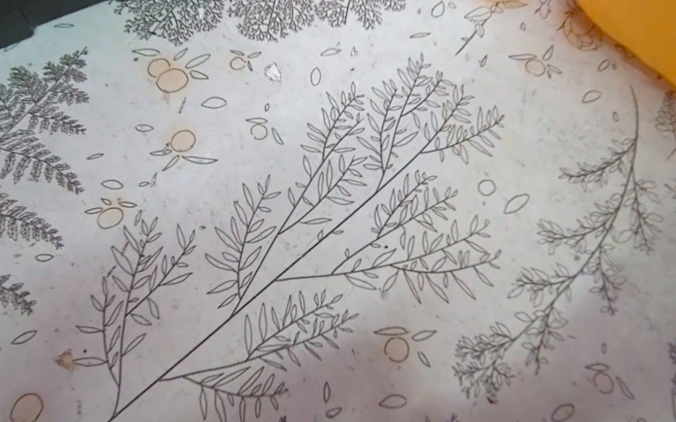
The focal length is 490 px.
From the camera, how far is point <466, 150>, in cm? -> I'd estimate 17.7 centimeters.
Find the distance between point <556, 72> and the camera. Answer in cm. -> The camera is 19.2 centimeters from point <556, 72>.
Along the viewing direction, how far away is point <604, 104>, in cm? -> Roughly 18.9 centimeters from the viewpoint.
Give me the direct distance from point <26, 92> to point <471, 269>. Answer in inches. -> Estimated: 6.5 inches.
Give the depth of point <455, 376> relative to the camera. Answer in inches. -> Roughly 5.9 inches from the viewpoint.
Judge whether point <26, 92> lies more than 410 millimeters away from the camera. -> no
